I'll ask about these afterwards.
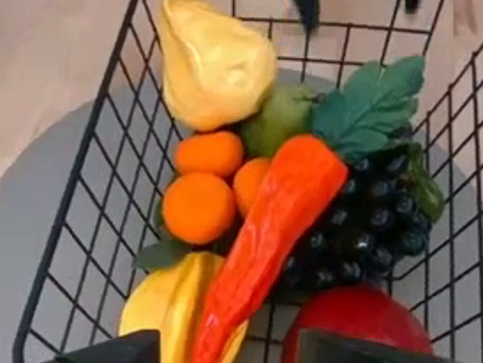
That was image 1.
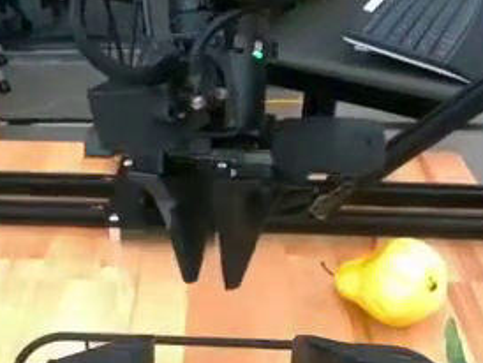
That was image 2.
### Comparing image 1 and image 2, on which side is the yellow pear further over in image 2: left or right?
right

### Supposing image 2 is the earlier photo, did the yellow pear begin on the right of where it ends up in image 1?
yes

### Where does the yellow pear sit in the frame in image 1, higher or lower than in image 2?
higher

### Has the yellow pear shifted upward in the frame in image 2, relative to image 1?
no

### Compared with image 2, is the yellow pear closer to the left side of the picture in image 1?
yes

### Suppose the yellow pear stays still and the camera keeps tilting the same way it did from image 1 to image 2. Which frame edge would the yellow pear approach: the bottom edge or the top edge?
the bottom edge

